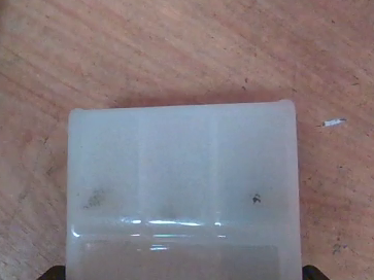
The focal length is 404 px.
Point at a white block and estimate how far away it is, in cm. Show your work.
Position in the image: (182, 182)
Edges: (66, 248), (299, 243)
Size in the image = √((299 - 66)² + (248 - 243)²) = 233 px
True size ≈ 4.8 cm
Depth = focal length · true size / size in the image = 404 · 4.8 / 233 = 8.3 cm
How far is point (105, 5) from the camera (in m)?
0.104
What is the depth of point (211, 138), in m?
0.084
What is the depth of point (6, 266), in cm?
9.8
